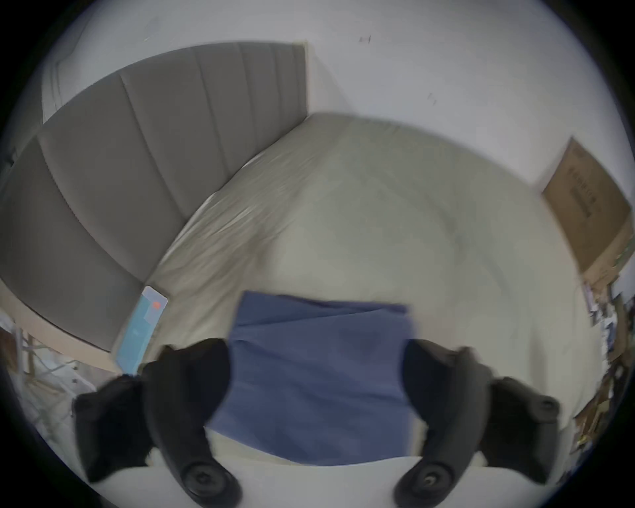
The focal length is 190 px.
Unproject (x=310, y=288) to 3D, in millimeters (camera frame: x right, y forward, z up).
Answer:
(-11, 260, -48)

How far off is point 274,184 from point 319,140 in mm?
277

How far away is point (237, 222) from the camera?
330 millimetres

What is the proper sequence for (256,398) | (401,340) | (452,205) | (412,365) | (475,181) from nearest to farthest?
(412,365)
(256,398)
(401,340)
(452,205)
(475,181)

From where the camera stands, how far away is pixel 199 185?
1.112ft

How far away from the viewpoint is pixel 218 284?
0.258 m

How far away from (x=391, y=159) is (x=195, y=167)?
50.3 cm

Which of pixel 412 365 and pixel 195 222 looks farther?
pixel 195 222

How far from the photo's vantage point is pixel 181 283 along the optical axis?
254mm

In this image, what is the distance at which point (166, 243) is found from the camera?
0.957 ft

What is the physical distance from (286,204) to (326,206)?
0.255 feet

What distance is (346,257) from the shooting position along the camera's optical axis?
29.0 centimetres

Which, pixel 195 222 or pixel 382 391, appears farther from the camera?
pixel 195 222

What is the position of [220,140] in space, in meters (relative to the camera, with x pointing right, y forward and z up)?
(-0.226, 0.345, 0.266)

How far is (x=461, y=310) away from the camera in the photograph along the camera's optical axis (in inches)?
9.40

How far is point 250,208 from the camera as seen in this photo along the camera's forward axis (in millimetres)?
350

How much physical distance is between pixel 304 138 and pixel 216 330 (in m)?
0.601

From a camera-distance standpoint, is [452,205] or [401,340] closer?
[401,340]

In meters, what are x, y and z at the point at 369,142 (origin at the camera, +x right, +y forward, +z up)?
(0.170, 0.537, 0.372)

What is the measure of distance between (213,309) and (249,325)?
0.063 m

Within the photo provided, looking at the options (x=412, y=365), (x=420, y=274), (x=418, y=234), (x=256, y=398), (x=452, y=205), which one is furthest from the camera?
(x=452, y=205)

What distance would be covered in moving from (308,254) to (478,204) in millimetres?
500

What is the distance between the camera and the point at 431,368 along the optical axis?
6.5 cm
